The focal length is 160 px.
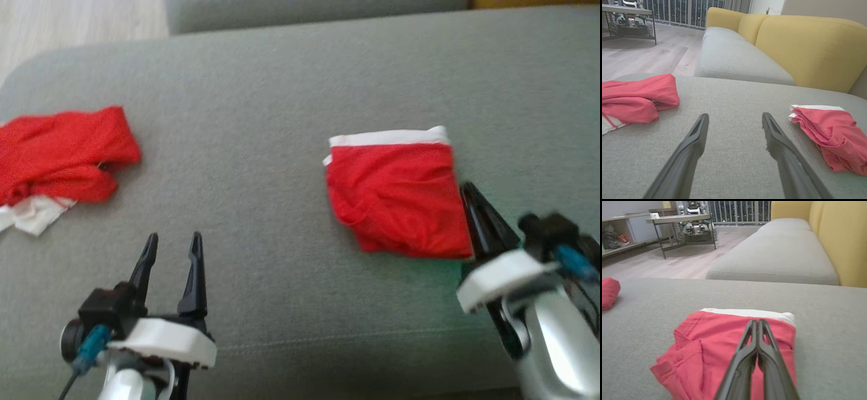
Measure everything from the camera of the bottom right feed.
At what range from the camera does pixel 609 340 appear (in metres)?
0.30

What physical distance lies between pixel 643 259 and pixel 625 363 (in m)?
2.24

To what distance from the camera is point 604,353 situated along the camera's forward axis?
276 millimetres

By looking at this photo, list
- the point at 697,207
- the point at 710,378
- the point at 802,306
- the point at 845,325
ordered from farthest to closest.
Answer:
the point at 697,207 > the point at 802,306 > the point at 845,325 > the point at 710,378

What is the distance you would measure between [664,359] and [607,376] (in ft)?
0.41

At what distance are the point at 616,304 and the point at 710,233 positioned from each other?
2556 mm

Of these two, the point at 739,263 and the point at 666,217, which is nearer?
the point at 739,263

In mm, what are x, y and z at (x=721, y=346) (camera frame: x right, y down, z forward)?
(-13, 50, 180)

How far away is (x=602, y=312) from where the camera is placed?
1.254 ft

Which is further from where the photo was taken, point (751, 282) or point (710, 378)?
point (751, 282)

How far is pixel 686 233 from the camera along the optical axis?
268.3 cm

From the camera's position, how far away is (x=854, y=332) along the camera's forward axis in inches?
9.53

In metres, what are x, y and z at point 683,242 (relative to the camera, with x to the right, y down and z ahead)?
(-0.754, -0.876, 2.537)

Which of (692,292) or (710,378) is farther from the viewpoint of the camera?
(692,292)

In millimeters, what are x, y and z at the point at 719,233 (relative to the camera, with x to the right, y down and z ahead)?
(-295, -1393, 3380)

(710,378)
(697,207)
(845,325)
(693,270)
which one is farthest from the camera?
(697,207)

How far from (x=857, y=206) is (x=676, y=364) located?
67.1 centimetres

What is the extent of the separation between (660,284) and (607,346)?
0.779 feet

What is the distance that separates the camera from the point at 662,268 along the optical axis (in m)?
1.78

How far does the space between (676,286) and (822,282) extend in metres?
0.48

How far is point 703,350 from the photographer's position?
180 mm

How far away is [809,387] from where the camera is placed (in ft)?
0.60

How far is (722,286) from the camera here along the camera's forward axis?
43.1 cm
